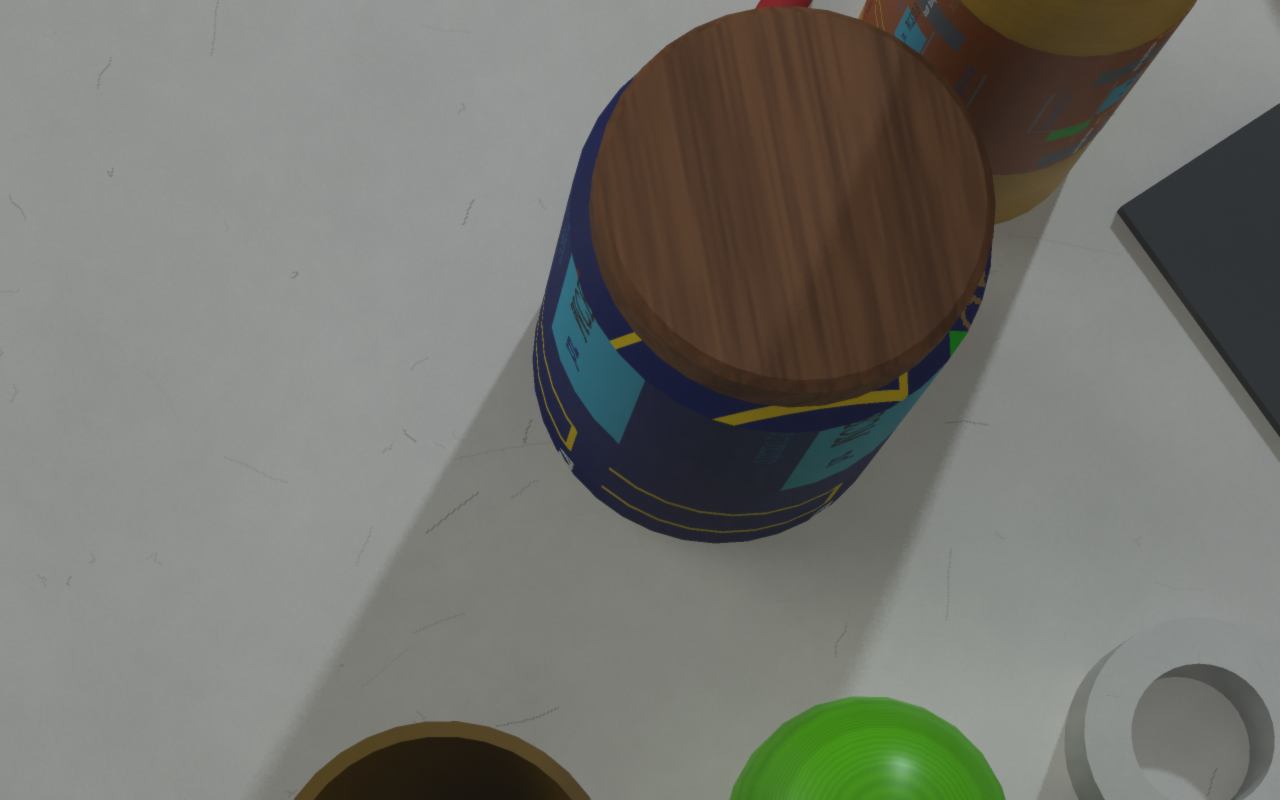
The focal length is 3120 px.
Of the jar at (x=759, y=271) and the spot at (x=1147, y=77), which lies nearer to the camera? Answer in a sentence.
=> When the jar at (x=759, y=271) and the spot at (x=1147, y=77) are compared by distance to the camera, the closer is the jar at (x=759, y=271).
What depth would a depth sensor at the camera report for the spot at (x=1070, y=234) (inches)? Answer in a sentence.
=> Relative to the camera, the spot at (x=1070, y=234) sits at a depth of 28.5 in.
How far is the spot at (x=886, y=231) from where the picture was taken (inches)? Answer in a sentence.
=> The range from the camera to the spot at (x=886, y=231) is 22.8 in.
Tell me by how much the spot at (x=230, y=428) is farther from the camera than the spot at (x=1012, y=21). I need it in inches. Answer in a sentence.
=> The distance from the camera to the spot at (x=230, y=428) minus the distance to the spot at (x=1012, y=21) comes out to 3.6 in.
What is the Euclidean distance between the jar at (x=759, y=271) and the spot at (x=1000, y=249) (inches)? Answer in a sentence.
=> The segment joining the jar at (x=759, y=271) and the spot at (x=1000, y=249) has a length of 6.3 in.
